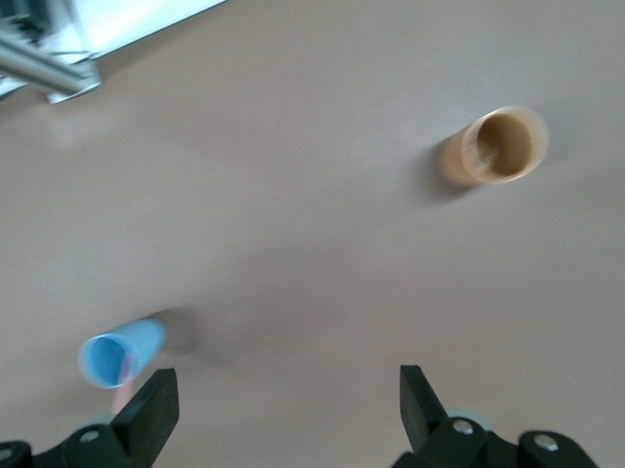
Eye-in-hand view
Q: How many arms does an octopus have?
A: An octopus has eight arms.
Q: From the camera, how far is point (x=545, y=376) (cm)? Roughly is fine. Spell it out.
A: fifty-seven centimetres
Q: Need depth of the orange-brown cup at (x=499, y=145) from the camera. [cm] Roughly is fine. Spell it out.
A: fifty-one centimetres
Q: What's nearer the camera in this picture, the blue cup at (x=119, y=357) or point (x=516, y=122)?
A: point (x=516, y=122)
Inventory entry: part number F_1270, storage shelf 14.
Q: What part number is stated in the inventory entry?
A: F_1270
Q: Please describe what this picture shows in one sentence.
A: The picture shows a plain greyish-beige surface with a light blue cup and a tan cup on it, the black fingers of a gripper at the lower edge, and part of a metallic structure in the upper left corner.
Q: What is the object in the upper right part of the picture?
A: A tan cup
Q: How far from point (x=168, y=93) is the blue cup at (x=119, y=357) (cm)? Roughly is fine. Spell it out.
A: forty-two centimetres
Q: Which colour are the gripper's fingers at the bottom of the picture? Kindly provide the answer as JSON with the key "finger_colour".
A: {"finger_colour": "black"}
